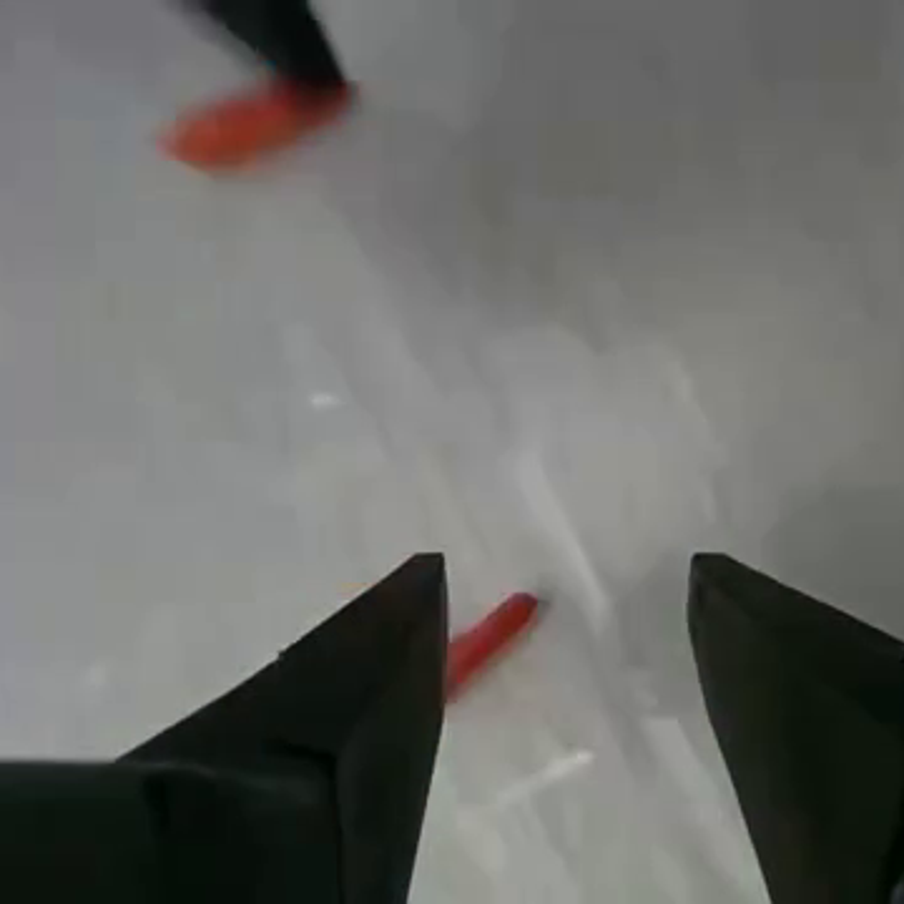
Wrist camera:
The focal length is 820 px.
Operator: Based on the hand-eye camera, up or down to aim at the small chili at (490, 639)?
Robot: Down.
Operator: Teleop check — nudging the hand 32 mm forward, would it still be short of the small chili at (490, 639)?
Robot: Yes.
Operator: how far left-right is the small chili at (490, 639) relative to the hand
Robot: 13 mm left.
